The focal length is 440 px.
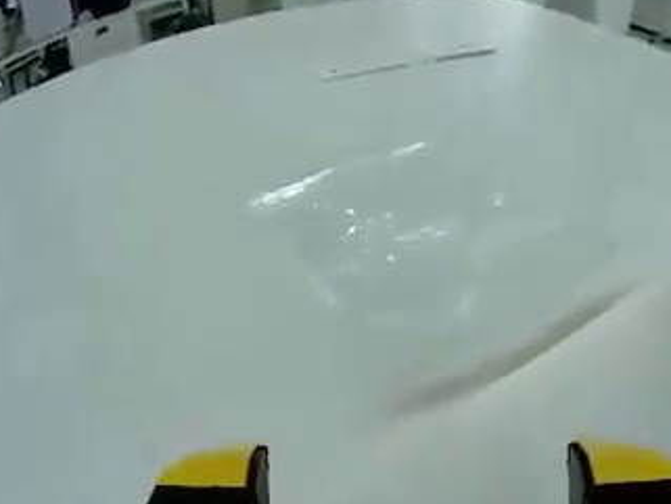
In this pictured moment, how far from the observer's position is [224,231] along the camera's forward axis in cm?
32.3

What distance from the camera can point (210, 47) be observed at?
78.5 centimetres

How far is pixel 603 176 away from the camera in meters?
0.33

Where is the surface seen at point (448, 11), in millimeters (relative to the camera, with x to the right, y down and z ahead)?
(239, -551, 880)

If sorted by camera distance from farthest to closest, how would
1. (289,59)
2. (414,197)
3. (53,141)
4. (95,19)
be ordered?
(95,19) → (289,59) → (53,141) → (414,197)

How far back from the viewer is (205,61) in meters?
0.70

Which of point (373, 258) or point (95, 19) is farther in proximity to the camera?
point (95, 19)

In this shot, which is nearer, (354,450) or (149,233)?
(354,450)

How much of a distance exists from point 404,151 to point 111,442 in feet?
1.06

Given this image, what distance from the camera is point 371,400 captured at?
0.683 feet

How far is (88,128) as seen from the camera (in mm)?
538

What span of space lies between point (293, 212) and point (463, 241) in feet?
0.42

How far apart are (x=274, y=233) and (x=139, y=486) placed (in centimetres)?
19.3

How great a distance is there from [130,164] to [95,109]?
266 millimetres

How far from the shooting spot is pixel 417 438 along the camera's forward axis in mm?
189

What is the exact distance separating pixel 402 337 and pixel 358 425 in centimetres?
5.7

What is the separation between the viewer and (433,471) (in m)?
0.18

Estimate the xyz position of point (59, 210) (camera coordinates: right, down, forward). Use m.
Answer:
(-0.281, -0.039, 0.381)

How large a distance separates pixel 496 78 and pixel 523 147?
7.77 inches

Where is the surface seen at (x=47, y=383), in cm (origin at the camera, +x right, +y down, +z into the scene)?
(-18.8, 8.2, 22.9)

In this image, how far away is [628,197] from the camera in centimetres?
30.7

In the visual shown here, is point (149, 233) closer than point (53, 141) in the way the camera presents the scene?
Yes

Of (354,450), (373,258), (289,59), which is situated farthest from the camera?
(289,59)
